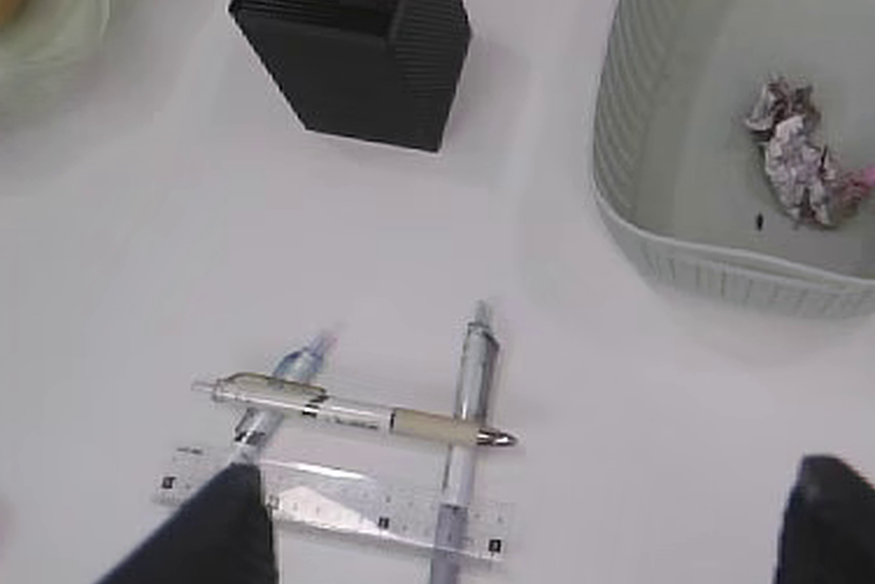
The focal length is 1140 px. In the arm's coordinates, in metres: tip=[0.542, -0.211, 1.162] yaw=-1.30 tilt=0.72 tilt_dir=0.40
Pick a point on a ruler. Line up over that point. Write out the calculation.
Ruler: at (310, 496)
Going straight down, the gripper lands at: (610, 569)
Offset right in the picture ~ -0.132 m
Offset up in the picture ~ 0.033 m
Picture right, in the arm's axes = (cos(yaw), sin(yaw)) = (cos(-1.30), sin(-1.30)) = (0.267, -0.964)
Picture up, in the arm's axes = (-sin(yaw), cos(yaw)) = (0.964, 0.267)
Move = offset right * picture right + offset up * picture up = -0.132 * (0.267, -0.964) + 0.033 * (0.964, 0.267) = (-0.003, 0.136) m
Target = tip + move = (0.542, -0.211) + (-0.003, 0.136) = (0.539, -0.075) m
Distance to move = sqrt((-0.003)**2 + 0.136**2) = 0.136 m
Lined up before moving (within 0.02 m)? 0.136 >= 0.02, so no
